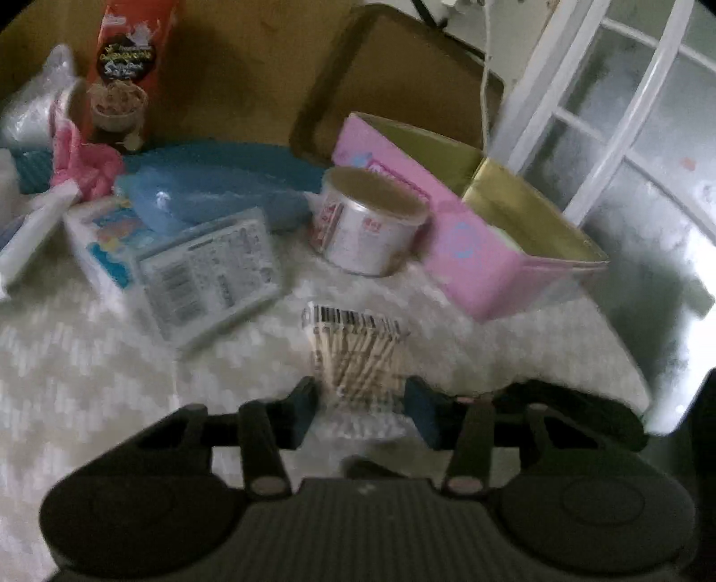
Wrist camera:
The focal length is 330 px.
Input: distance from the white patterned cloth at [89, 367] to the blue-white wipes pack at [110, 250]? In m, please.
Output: Around 0.060 metres.
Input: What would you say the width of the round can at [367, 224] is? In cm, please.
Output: Around 7.6 centimetres.
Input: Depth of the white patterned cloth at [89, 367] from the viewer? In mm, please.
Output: Around 119 millimetres.
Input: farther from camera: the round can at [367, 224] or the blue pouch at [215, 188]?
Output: The round can.
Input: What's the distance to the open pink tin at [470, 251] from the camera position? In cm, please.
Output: Around 25.1 centimetres.
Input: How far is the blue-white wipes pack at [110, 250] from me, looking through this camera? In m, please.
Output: Around 0.131 metres.
